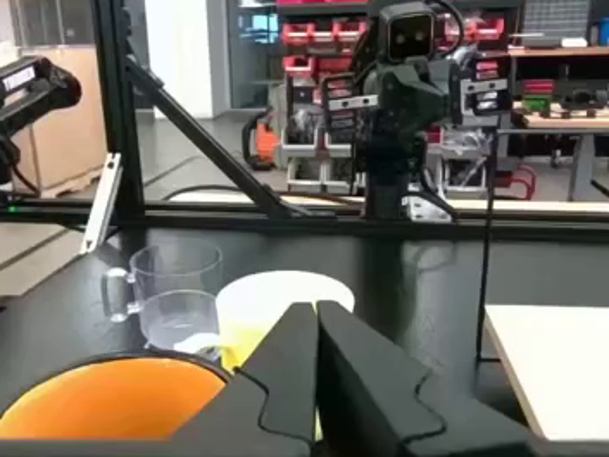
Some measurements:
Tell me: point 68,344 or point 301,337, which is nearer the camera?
Of point 68,344 and point 301,337, nearest the camera position is point 301,337.
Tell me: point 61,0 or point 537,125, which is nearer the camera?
Of point 61,0 and point 537,125, nearest the camera position is point 537,125.
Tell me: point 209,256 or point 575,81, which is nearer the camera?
Of point 209,256 and point 575,81, nearest the camera position is point 209,256.
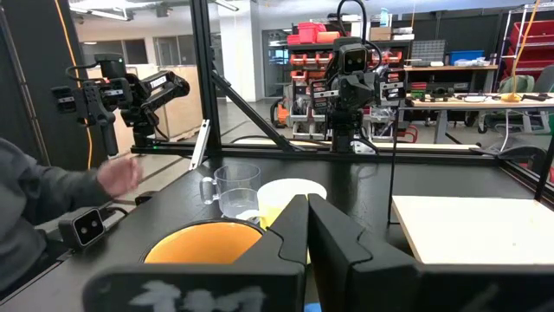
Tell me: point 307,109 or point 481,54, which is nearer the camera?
Of point 307,109 and point 481,54, nearest the camera position is point 307,109.
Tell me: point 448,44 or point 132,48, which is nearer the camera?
Of point 448,44 and point 132,48, nearest the camera position is point 448,44.
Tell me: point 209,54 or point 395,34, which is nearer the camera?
Of point 209,54 and point 395,34, nearest the camera position is point 209,54.
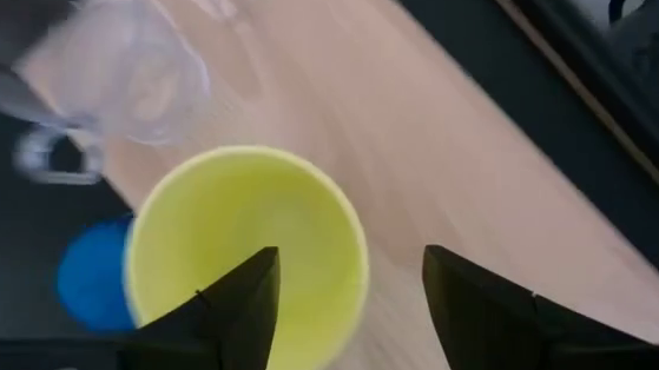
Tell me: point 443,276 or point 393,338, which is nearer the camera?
Of point 443,276 and point 393,338, nearest the camera position is point 443,276.
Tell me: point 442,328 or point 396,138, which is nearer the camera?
Of point 442,328 and point 396,138, nearest the camera position is point 442,328.
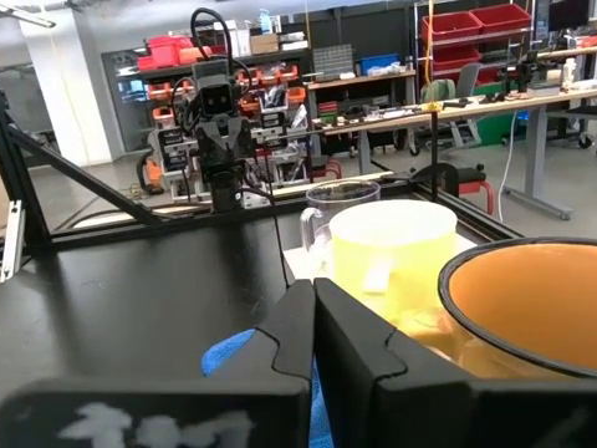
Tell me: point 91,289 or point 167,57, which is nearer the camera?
Of point 91,289 and point 167,57, nearest the camera position is point 91,289.
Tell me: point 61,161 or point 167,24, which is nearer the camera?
Of point 61,161 and point 167,24, nearest the camera position is point 61,161.
